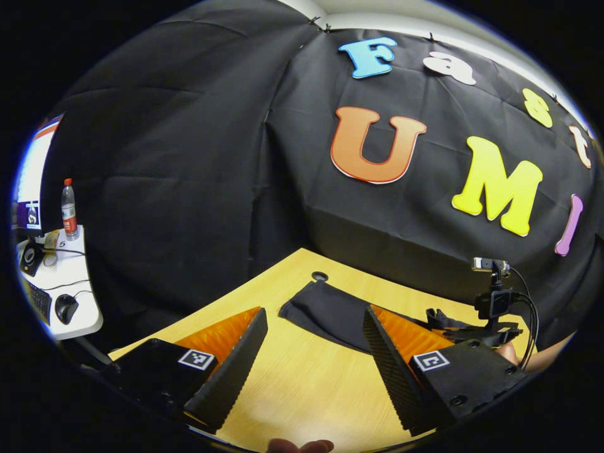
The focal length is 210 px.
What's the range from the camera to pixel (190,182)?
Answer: 24.5 inches from the camera.
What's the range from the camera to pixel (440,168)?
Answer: 20.2 inches from the camera.
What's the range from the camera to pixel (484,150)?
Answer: 16.3 inches from the camera.
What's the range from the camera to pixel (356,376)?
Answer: 10.6 inches from the camera.
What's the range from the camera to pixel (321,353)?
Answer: 12.8 inches from the camera.
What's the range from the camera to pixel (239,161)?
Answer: 28.3 inches from the camera.
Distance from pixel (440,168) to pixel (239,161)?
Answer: Straight line: 28.3 inches.
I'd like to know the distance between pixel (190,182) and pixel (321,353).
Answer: 27.6 inches
